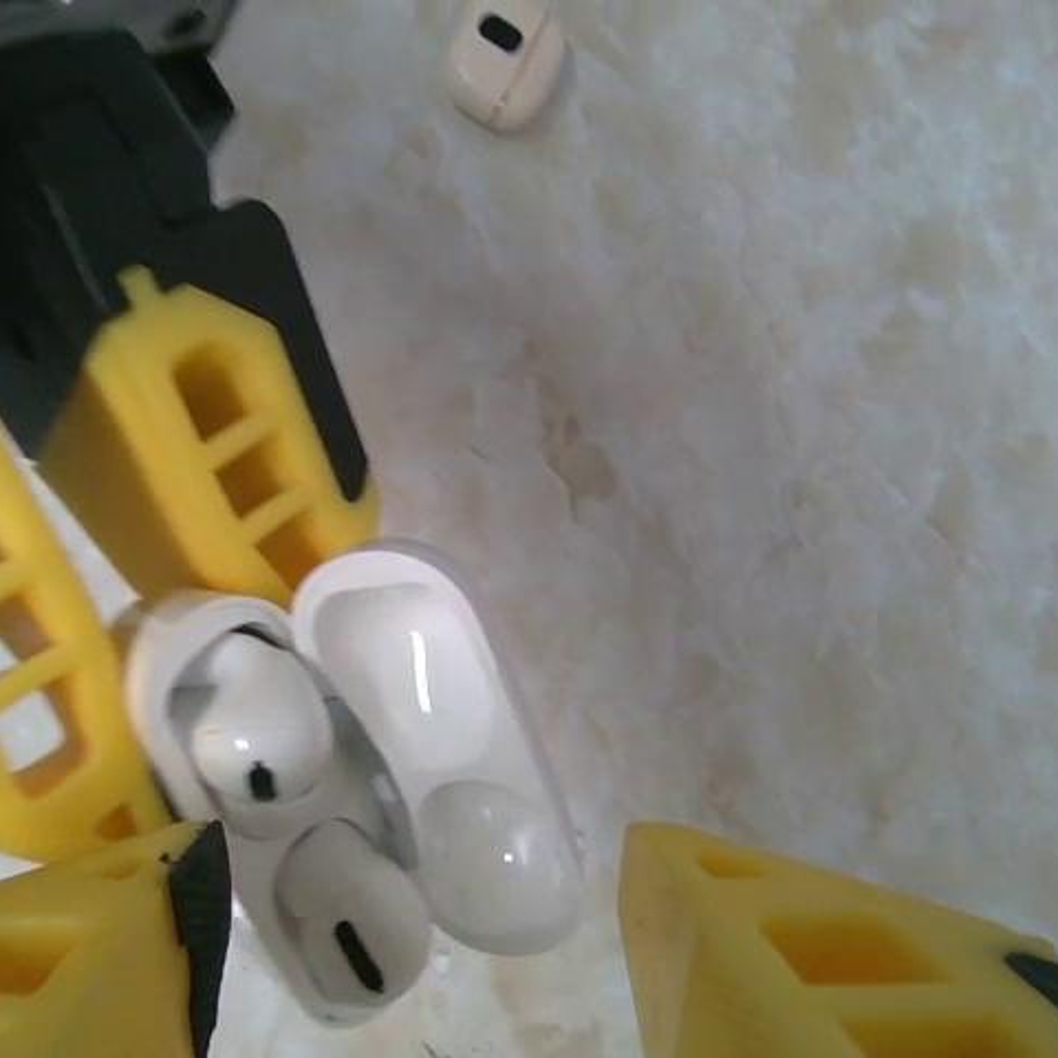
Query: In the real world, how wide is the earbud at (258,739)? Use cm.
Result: 1.4 cm
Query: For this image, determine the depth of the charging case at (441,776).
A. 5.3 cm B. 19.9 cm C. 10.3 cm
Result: C. 10.3 cm
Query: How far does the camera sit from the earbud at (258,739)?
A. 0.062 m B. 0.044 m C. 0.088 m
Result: C. 0.088 m
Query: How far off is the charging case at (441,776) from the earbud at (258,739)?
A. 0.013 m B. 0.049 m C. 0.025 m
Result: C. 0.025 m
